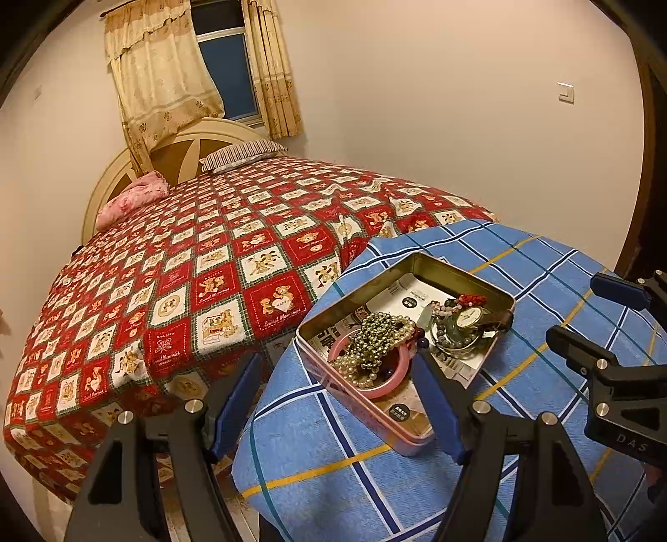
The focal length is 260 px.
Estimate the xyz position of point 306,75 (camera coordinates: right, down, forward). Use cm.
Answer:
(-26.4, -190.8, 171.1)

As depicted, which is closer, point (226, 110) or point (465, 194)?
point (465, 194)

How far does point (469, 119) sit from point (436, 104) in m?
0.253

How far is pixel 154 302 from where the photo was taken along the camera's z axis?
0.396m

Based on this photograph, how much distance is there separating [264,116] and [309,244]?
190.0 cm

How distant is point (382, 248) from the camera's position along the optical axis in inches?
14.92

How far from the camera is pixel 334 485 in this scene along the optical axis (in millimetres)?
152

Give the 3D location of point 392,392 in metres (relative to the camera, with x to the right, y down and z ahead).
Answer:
(0.052, 0.096, 0.217)

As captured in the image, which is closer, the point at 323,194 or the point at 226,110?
the point at 323,194

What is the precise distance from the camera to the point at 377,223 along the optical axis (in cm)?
49.2

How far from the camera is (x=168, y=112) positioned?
127.5 cm

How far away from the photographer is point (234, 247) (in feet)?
1.609

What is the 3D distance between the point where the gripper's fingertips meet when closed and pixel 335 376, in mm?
71

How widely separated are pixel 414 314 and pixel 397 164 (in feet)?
5.872

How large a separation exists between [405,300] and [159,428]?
29.1 cm

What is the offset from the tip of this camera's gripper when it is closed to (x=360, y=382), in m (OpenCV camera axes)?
(0.023, 0.051, 0.091)

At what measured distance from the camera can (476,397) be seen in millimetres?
200

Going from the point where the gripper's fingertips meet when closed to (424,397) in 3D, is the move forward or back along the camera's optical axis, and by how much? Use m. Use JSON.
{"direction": "back", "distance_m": 0.037}

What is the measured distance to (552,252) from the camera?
0.333 m

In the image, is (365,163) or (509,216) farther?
(365,163)

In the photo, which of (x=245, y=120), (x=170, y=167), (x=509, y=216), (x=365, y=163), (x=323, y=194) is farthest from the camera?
(x=365, y=163)

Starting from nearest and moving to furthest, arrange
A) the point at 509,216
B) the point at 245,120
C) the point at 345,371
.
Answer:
the point at 345,371 → the point at 509,216 → the point at 245,120

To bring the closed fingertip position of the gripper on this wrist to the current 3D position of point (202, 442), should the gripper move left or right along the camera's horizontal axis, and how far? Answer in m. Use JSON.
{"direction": "left", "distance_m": 0.039}

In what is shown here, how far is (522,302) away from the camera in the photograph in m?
0.280

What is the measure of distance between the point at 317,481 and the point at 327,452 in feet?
0.088

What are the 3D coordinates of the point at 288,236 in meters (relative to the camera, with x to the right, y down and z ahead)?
(-0.093, -0.101, 0.493)

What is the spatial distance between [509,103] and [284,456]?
1.531 metres
